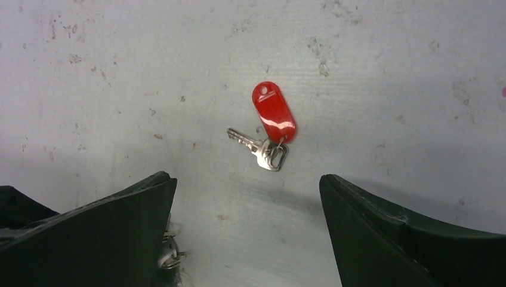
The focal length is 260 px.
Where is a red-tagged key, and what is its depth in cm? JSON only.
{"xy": [278, 122], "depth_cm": 19.1}
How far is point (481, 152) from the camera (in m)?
0.147
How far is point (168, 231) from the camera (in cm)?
24.6
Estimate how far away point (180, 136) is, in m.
0.234
